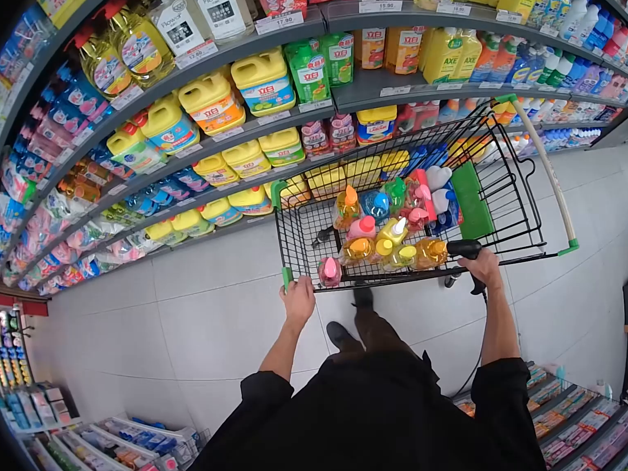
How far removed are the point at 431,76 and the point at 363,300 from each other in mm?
1174

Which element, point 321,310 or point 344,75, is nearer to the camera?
point 344,75

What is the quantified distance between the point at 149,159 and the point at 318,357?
50.64 inches

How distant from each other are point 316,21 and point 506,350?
2.443 ft

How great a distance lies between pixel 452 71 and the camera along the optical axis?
597mm

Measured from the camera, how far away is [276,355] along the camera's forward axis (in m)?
0.49

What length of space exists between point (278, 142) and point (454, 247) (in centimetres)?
70.0

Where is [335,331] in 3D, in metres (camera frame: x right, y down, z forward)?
(0.114, 0.543, 1.347)

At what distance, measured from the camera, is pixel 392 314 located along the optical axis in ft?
4.76

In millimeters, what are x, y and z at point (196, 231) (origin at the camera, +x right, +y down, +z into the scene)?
(-703, -22, 1392)

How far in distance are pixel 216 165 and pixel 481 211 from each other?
3.247ft

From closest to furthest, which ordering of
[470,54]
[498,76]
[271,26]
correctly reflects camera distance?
[271,26] → [470,54] → [498,76]

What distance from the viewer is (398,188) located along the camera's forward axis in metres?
0.80

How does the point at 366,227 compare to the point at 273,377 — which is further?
the point at 366,227

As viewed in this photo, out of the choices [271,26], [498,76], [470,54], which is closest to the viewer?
[271,26]

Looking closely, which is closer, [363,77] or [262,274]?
[363,77]

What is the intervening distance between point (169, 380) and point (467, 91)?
2.49 meters

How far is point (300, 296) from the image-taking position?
0.63 meters

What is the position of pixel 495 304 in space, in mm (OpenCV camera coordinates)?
(373, 148, 410)

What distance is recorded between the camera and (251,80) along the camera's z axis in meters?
0.57

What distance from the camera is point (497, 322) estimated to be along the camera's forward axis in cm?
37.1

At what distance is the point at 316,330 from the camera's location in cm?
140.4

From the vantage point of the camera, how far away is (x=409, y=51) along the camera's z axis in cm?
58.8
